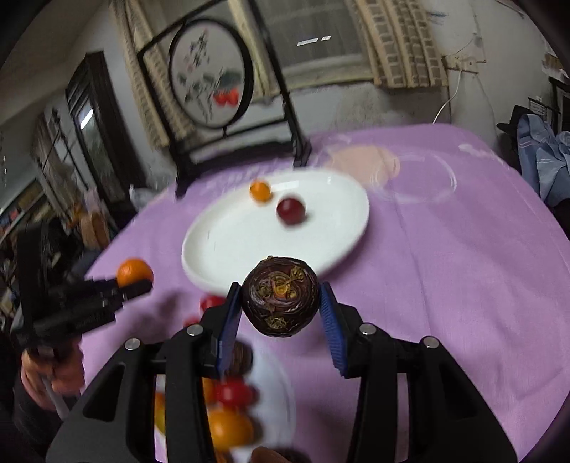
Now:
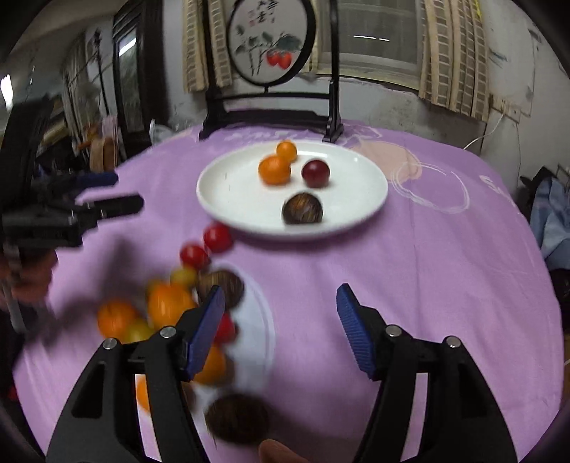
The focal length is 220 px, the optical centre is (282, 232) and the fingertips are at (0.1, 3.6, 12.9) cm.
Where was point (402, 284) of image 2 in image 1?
[408, 299]
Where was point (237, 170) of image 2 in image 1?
[217, 224]
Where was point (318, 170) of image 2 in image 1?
[292, 208]
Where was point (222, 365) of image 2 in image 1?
[249, 427]
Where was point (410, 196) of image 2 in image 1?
[394, 197]
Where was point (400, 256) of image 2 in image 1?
[400, 269]
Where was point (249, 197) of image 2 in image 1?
[235, 252]
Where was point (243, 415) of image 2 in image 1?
out of view
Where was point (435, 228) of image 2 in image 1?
[429, 224]
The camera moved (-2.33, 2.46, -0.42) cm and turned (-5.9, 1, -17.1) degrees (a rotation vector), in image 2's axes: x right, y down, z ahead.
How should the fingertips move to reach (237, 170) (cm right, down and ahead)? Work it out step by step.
Match in image 1: (217, 224)
Lens distortion: small
Without the rotation = (217, 224) rotated by (5.9, -1, 17.1) degrees = (221, 182)
Parallax in x = 221 - 237 = -16 px
Pixels from centre = 221 - 282 = -61 px
Depth = (focal length * move right - pixels from centre * move ahead) / parallax = (220 * (-2.33) - (-61) * (-0.42)) / (-16) = (-512.6 - 25.62) / (-16) = -538.22 / (-16) = 33.6 cm
Right of the camera: about -7.3 cm
Down from the camera: about -10.1 cm
From the fingertips = (right, down, depth) - fingertips = (-7.3, -10.1, 33.6) - (0.1, 3.6, 12.9) = (-7.4, -13.7, 20.7) cm
Between the fingers? no
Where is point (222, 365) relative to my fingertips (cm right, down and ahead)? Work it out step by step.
Match in image 1: (249, 427)
Lens distortion: too large to triangulate
Estimated depth: about 12.2 cm
Right of the camera: about -4.0 cm
Down from the camera: about 8.8 cm
From the fingertips = (right, down, depth) - fingertips = (-4.0, 8.8, 12.2) - (0.1, 3.6, 12.9) = (-4.1, 5.2, -0.7) cm
Between the fingers? no
